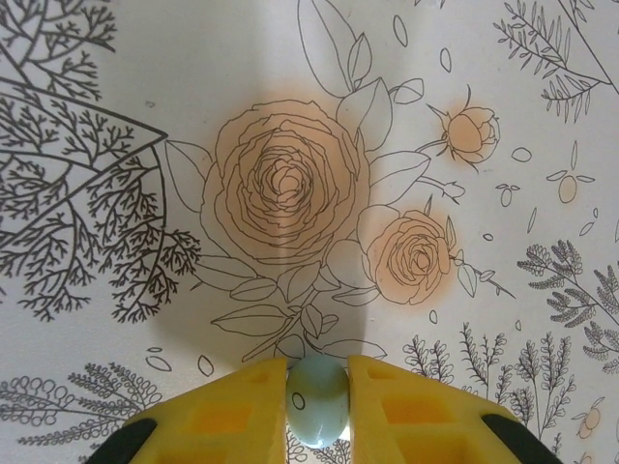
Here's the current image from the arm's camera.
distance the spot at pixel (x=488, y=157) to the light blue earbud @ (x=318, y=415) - 8.5 cm
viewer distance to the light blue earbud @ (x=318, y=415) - 8.3 cm
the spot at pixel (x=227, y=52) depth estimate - 7.9 cm
